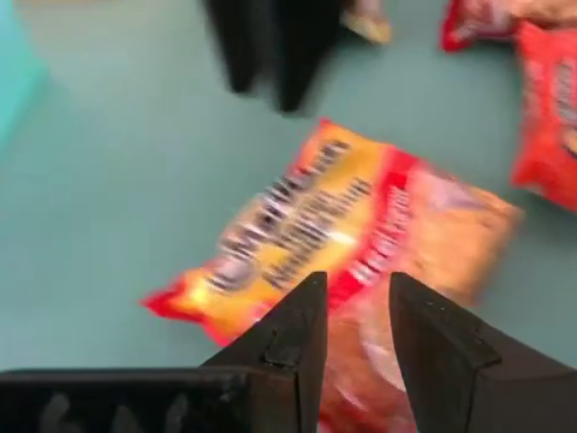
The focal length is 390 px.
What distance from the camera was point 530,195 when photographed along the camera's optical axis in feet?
0.642

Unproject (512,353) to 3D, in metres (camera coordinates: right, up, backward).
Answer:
(0.036, -0.022, -0.059)

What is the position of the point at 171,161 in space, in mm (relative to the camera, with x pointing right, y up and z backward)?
(-68, 32, -237)

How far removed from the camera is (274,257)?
157 millimetres

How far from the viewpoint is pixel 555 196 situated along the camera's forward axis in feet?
0.557

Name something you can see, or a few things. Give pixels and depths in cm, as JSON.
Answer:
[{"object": "packet", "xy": [344, 235], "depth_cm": 15.7}]

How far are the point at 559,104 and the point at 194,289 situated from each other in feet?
0.640

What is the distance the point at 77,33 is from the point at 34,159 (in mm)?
133

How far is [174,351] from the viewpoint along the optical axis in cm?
17.6

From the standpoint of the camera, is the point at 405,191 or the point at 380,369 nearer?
the point at 380,369

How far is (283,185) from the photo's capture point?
176 mm

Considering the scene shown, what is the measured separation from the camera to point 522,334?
16.0 cm

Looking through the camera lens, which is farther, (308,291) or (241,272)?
(241,272)

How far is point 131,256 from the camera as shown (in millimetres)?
205

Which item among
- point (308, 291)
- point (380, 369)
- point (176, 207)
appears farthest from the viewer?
point (176, 207)

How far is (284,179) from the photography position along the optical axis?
178 millimetres

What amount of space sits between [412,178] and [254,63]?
0.267 ft

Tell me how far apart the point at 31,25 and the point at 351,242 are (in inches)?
13.27
